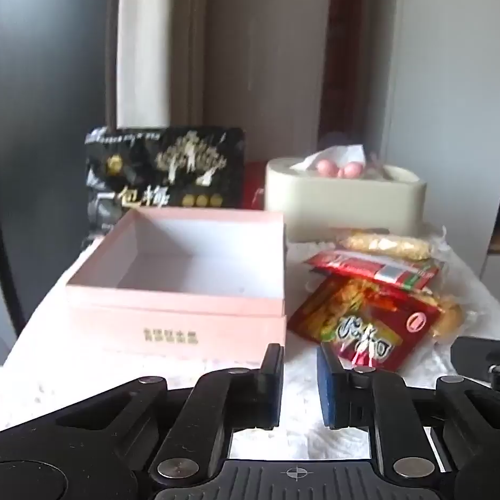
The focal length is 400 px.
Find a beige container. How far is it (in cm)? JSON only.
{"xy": [319, 207], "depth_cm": 54.4}
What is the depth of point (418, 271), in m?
0.397
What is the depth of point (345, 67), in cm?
126.7
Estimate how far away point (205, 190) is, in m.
0.544
